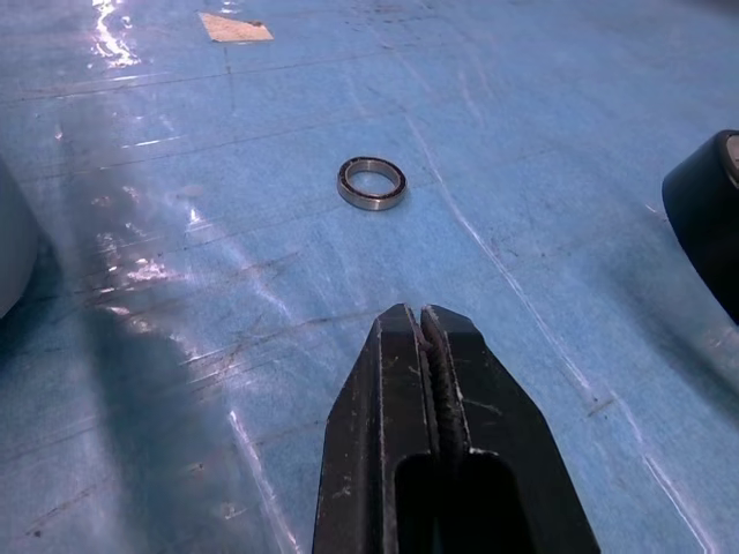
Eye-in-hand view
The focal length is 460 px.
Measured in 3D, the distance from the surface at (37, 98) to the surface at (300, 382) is 13 cm.
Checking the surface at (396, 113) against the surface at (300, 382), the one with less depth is the surface at (300, 382).
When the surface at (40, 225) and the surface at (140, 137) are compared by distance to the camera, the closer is the surface at (40, 225).
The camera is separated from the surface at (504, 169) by 15 cm.
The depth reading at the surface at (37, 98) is 14 cm.
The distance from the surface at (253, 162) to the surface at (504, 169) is 8 cm.
